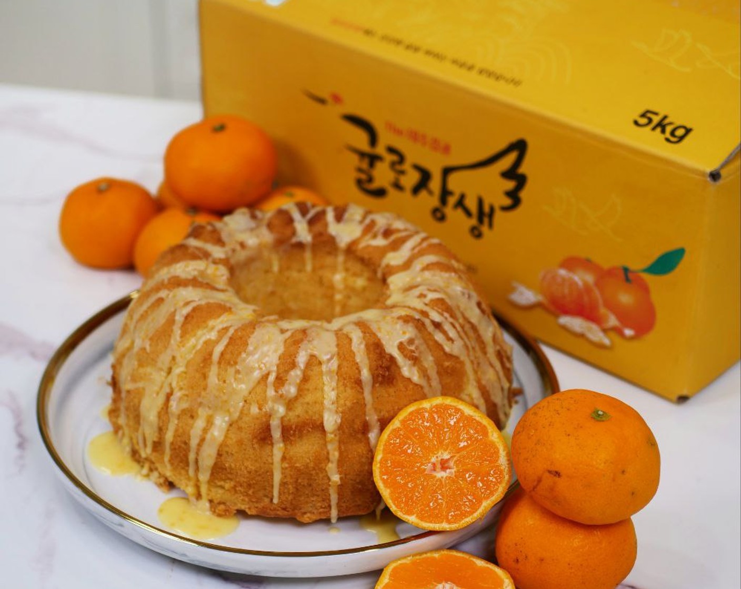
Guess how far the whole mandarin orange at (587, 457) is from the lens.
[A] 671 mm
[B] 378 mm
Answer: [A] 671 mm
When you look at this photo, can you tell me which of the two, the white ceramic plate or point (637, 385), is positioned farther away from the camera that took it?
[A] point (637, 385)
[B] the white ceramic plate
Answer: [A] point (637, 385)
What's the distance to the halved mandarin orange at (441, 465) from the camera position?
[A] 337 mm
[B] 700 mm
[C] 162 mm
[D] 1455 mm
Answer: [B] 700 mm
